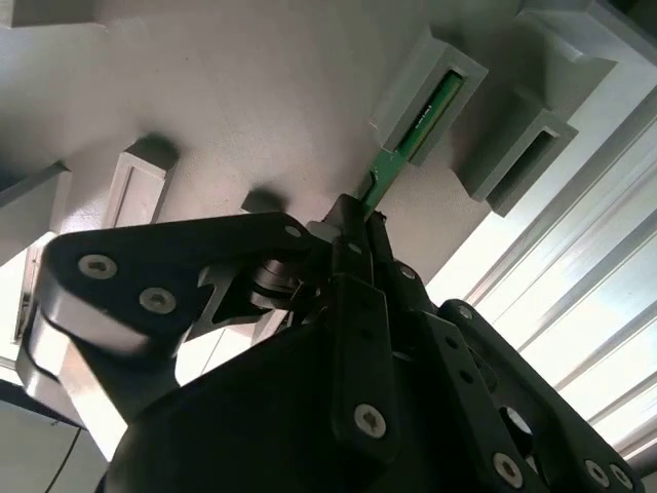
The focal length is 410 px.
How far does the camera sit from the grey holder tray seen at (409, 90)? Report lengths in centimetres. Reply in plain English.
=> The image puts the grey holder tray seen at (409, 90) at a depth of 13.0cm.
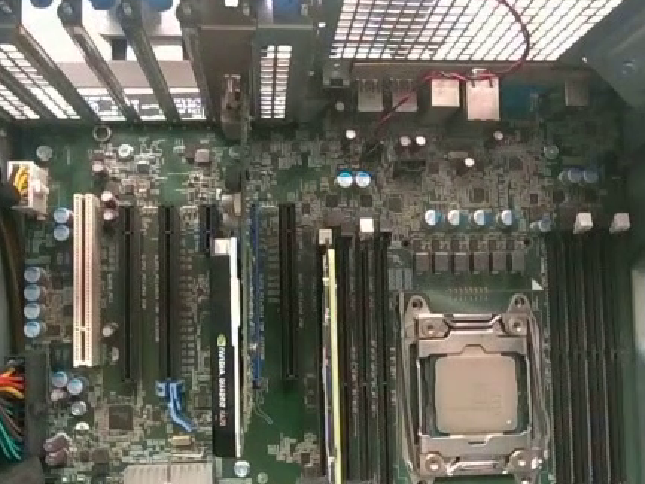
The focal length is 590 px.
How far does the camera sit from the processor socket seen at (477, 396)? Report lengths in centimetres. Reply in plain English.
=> The image puts the processor socket seen at (477, 396) at a depth of 30.3cm.
